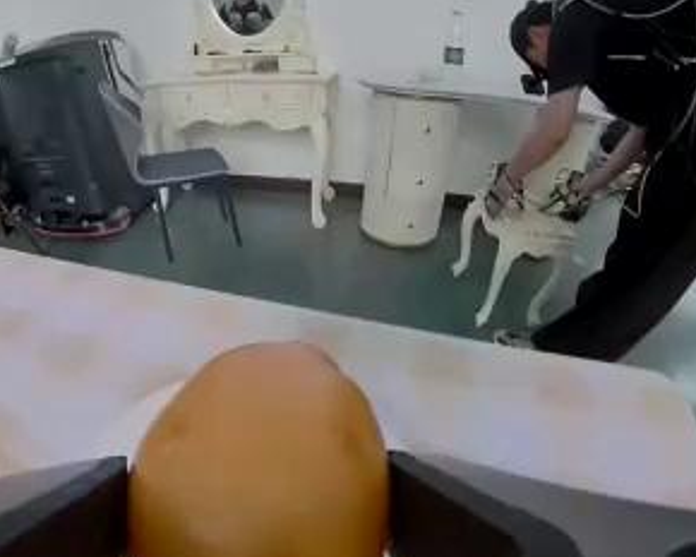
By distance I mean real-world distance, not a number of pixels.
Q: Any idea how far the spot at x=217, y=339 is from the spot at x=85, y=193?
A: roughly 74.1 in
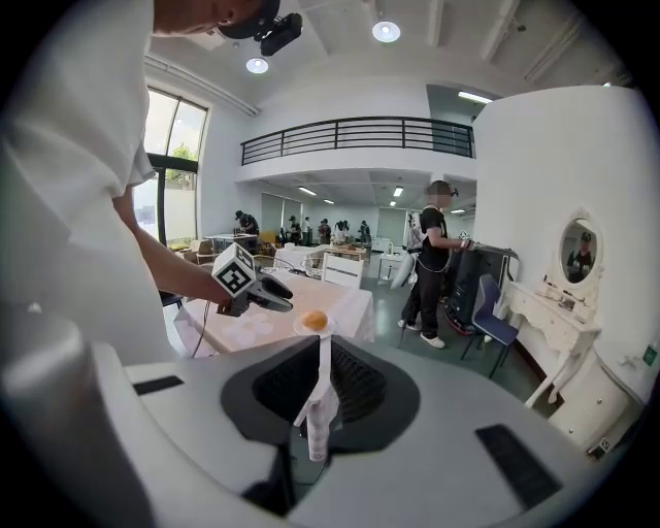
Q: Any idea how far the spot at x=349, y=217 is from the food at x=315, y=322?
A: roughly 207.4 in
